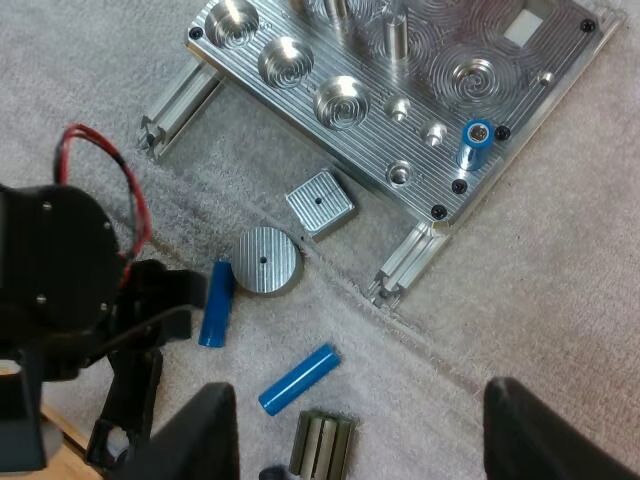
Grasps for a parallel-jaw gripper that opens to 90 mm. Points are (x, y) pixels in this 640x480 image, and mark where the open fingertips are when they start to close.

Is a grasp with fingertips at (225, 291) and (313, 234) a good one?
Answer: No

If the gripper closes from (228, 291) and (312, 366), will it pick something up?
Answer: No

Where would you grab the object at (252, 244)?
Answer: [[268, 313], [276, 217]]

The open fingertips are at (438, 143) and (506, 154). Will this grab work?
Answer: Yes

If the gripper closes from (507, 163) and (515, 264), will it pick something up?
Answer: No

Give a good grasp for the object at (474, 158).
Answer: [[441, 143], [503, 158]]

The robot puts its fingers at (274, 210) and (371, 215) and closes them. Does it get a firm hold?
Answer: No

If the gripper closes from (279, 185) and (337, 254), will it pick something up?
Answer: Yes

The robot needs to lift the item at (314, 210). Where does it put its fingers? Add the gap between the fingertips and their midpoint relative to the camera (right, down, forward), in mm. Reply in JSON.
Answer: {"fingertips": [[294, 182], [343, 241]], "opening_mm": 61, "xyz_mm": [-7, -29, 467]}

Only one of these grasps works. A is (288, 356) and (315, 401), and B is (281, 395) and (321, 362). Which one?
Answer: A

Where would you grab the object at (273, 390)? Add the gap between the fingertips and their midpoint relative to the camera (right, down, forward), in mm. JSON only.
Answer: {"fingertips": [[285, 357], [318, 401]], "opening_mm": 40, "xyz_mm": [-19, 96, 450]}

